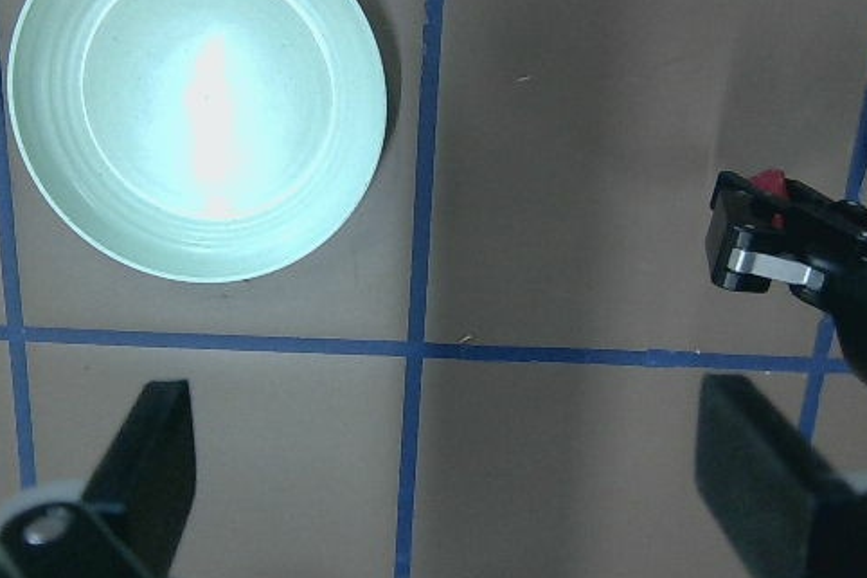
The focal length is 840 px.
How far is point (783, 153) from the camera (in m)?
0.461
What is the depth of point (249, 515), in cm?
53.3
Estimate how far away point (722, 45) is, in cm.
44.6
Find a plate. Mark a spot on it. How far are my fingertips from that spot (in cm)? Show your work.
Where the fingertips would meet: at (443, 394), depth ≈ 15.9 cm
Plate: at (198, 80), depth ≈ 45.1 cm
Forward = object depth - fingertip depth = 45.1 - 15.9 = 29.2 cm
Right of the fingertips ≈ -11.0 cm
Down from the fingertips ≈ -9.7 cm
Total distance = sqrt(forward^2 + right^2 + down^2) = sqrt(29.2^2 + (-11.0)^2 + (-9.7)^2) = 32.7 cm
